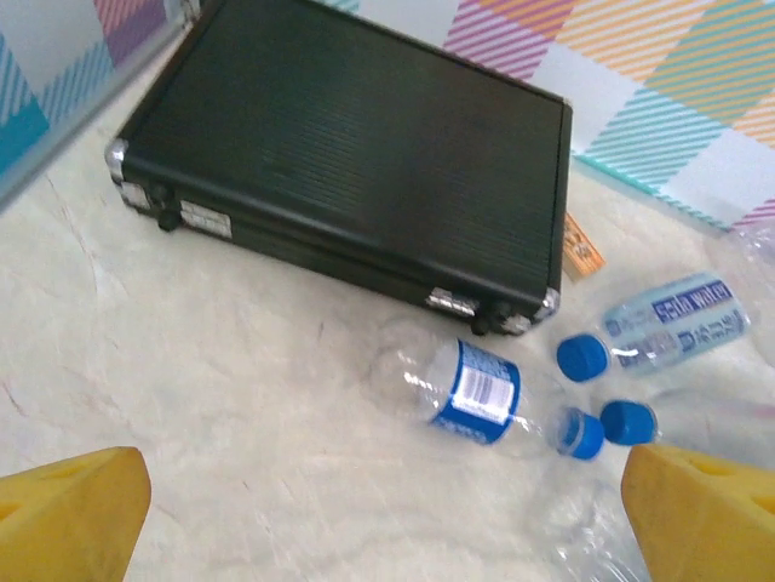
Q: With 12 o'clock as straight ahead, which is closer to the direction of the blue-labelled bottle seen at column 695, row 314 for a viewer in front of the camera looking back at it: 9 o'clock or 3 o'clock?
A: 9 o'clock
Q: In a left-right mirrored copy of this photo, which side shows the blue-labelled bottle seen at column 695, row 314, left or right?
A: left
